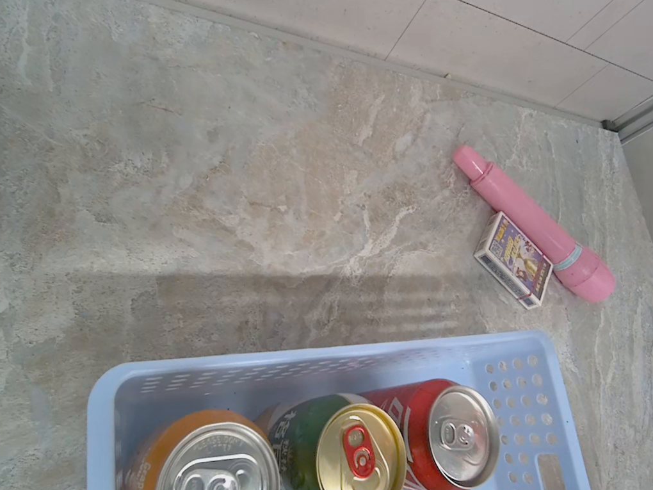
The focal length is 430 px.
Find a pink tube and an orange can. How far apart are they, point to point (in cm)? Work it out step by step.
Pink tube: at (581, 270), depth ≈ 47.0 cm
Orange can: at (201, 486), depth ≈ 17.9 cm
Difference across the image ≈ 34.2 cm
Depth difference = 47.0 - 17.9 = 29.1 cm
Straight-line distance = √(difference across the image² + depth difference²) = √(34.2² + 29.1²) = 44.9 cm
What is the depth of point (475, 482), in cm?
24.3
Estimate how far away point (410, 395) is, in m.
0.264
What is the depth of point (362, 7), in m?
0.430
